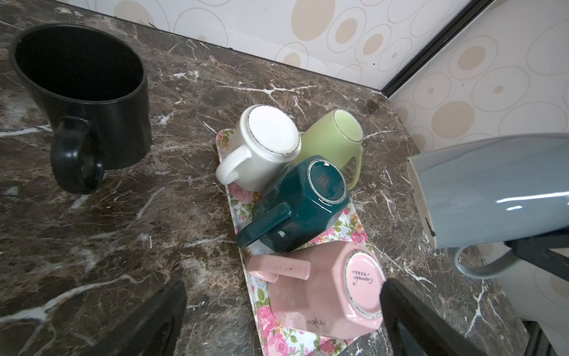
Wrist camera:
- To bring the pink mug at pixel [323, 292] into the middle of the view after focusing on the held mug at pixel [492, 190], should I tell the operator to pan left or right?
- left
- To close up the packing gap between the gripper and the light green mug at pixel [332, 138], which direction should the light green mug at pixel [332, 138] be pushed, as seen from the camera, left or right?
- left
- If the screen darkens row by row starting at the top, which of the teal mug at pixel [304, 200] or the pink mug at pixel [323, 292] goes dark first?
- the teal mug
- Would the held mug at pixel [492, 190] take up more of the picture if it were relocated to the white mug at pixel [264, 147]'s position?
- no
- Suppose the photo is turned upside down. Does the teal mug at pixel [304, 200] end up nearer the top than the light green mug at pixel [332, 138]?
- yes
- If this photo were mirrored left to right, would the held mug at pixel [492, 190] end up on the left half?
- yes
